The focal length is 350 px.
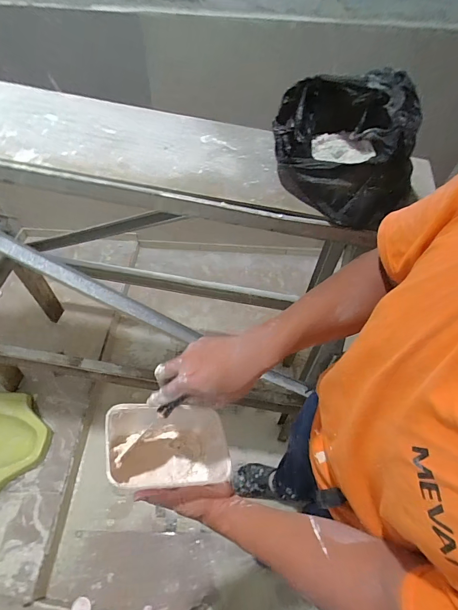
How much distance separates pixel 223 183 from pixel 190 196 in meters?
0.063

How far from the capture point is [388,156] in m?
0.499

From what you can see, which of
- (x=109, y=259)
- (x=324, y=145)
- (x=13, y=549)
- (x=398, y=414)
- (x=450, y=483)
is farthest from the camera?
(x=109, y=259)

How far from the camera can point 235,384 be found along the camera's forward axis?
1.392ft

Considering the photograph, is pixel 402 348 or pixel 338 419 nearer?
pixel 402 348

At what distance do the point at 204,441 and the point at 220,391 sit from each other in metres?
0.186

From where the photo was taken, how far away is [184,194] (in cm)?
56.9

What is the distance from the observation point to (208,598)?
1.119 m

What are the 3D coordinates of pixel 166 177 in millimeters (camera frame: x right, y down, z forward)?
(-103, -210, 581)

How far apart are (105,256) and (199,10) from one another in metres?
1.112

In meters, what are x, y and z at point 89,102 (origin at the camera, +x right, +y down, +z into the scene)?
(-0.258, -0.377, 0.654)

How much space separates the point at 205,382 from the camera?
42.0 centimetres

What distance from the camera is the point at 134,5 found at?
45.08 inches

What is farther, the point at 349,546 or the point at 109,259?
the point at 109,259

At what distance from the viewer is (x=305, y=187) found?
1.861 feet

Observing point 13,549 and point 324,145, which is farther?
point 13,549

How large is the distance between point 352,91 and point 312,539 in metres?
0.636

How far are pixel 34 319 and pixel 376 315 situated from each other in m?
1.681

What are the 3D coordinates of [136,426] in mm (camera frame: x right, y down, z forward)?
(-139, 183, 531)

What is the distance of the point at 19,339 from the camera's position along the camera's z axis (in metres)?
1.660

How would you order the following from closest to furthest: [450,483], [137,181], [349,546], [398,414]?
[450,483]
[398,414]
[349,546]
[137,181]

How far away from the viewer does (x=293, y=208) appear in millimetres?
576

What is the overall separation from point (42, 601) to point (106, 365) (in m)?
0.724
